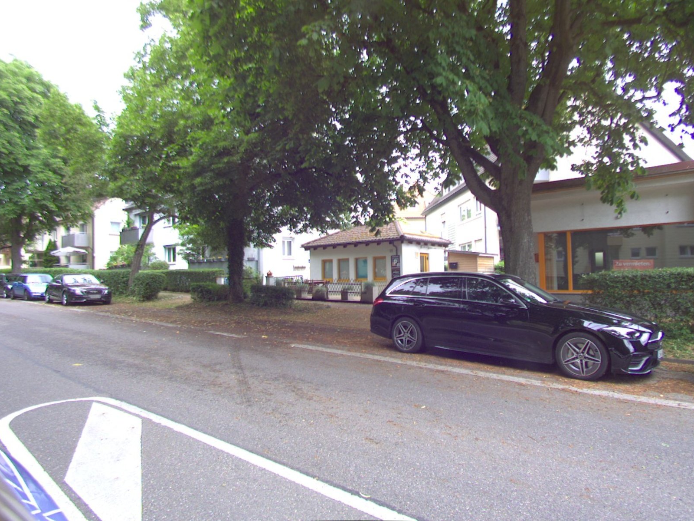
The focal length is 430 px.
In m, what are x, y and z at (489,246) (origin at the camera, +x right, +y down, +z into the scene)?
(8.34, -0.80, 25.06)

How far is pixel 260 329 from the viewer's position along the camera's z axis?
11.1 metres

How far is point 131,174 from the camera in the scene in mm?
13320

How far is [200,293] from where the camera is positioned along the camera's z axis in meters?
17.8

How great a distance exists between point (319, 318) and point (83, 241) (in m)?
38.7

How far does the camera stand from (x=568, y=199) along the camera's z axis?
1328cm

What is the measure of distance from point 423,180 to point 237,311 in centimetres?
786

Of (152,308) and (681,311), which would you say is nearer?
(681,311)

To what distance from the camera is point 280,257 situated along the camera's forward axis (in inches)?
1083

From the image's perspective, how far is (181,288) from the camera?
26.8 m

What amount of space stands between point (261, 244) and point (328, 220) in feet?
10.4

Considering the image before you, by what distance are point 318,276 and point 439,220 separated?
15398 mm

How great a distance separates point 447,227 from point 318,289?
14.0 meters

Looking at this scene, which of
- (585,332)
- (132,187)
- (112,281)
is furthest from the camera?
(112,281)

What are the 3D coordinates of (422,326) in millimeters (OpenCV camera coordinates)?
(1313, 1107, 7484)

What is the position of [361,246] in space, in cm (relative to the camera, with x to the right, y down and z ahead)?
(77, -68, 2176)

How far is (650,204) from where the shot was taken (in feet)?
39.6

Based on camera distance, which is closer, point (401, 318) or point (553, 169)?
point (401, 318)

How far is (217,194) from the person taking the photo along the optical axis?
45.5 feet

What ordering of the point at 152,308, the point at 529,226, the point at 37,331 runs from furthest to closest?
the point at 152,308
the point at 37,331
the point at 529,226

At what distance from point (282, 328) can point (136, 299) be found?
12.4 m

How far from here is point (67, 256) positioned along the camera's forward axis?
4341cm

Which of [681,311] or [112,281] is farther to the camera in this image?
[112,281]
